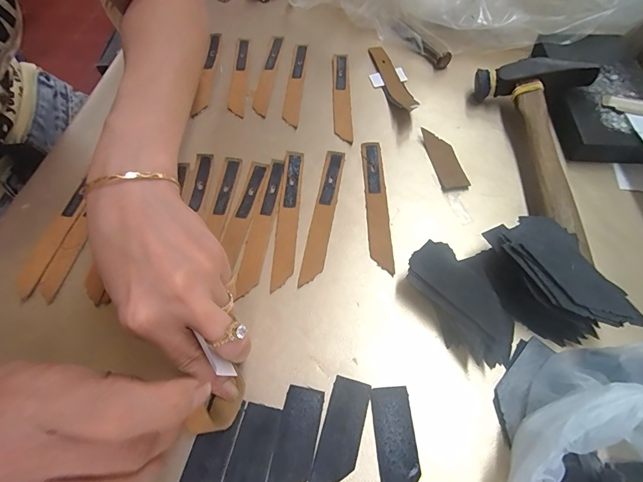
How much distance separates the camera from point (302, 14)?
1.394 ft

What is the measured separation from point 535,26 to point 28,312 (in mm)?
504

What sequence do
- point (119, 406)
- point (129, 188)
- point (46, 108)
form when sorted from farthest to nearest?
point (46, 108) > point (129, 188) > point (119, 406)

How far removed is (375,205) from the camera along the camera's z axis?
284mm

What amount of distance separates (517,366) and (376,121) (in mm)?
234

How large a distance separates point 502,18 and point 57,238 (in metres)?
0.45

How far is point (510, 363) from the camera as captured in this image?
0.731 feet

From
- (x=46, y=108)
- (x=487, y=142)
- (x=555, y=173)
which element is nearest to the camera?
(x=555, y=173)

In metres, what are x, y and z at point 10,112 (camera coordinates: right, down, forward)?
(-0.299, -0.124, 0.338)

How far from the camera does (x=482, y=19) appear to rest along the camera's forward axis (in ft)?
1.15

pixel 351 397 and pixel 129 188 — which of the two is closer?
pixel 129 188

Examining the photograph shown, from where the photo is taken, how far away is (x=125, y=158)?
0.662 feet

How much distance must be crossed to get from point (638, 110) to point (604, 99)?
1.04 inches

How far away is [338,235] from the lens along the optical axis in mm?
274

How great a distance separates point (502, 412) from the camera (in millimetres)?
207

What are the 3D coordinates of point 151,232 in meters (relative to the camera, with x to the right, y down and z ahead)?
(-0.090, -0.005, 0.185)

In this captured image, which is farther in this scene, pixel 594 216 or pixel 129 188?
pixel 594 216

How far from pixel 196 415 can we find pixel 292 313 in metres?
0.08

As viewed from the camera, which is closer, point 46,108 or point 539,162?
point 539,162

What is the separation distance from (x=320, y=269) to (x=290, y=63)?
0.803 feet

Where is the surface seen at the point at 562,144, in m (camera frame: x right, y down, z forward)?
(0.205, -0.083, 0.300)

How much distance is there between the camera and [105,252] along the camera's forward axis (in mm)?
182

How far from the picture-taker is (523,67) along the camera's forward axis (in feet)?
1.03
